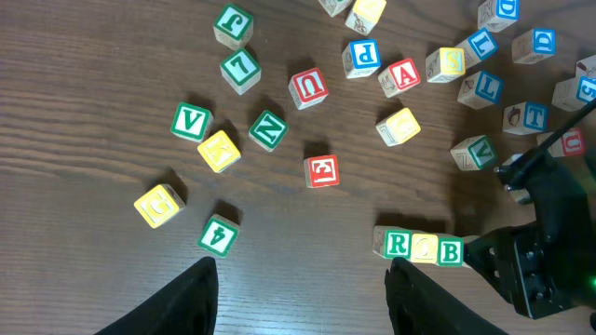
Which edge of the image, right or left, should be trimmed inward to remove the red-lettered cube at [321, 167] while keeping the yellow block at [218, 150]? right
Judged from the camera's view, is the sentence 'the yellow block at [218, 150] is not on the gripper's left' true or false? false
